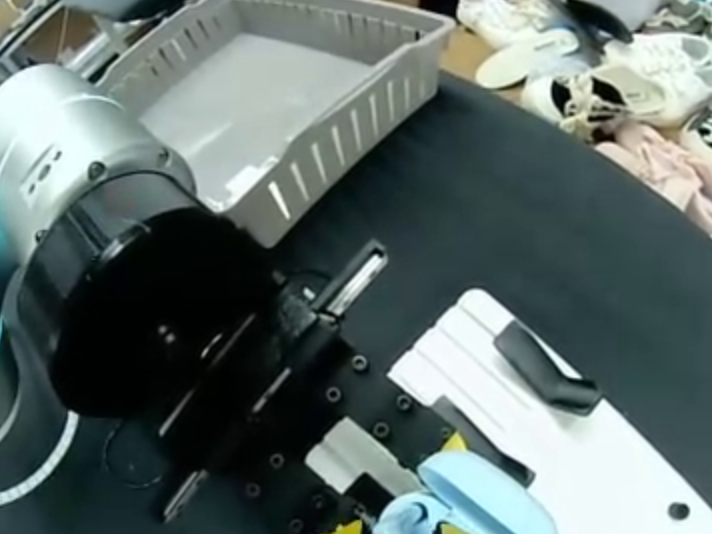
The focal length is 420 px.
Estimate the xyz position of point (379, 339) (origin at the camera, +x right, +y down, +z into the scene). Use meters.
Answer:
(0.015, 0.047, 0.272)

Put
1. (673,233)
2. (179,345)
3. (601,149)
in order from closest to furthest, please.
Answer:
(179,345), (673,233), (601,149)

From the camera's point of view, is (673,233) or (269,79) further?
(269,79)

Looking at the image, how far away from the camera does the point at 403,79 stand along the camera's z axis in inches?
12.40

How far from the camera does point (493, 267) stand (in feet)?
0.919

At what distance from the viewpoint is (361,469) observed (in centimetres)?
22.7

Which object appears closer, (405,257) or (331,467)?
(331,467)

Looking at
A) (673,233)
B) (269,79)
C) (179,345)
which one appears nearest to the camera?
(179,345)

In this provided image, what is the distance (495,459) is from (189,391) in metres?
0.154

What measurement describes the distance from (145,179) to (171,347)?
0.046 metres

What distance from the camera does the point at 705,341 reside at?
0.734 ft

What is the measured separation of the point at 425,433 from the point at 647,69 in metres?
0.804

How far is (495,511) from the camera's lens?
0.097 metres

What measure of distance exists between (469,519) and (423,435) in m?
0.032

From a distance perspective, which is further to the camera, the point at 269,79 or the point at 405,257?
the point at 269,79

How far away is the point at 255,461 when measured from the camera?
13.0 cm

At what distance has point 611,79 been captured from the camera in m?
0.537

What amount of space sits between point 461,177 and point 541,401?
181 millimetres

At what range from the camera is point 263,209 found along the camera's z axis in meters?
0.282

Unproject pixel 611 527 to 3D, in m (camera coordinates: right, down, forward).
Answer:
(0.150, 0.146, 0.178)

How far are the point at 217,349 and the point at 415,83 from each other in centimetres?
28.3

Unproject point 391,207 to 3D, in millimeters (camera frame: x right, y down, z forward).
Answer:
(26, -46, 319)

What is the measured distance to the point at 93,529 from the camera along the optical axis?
0.814 ft
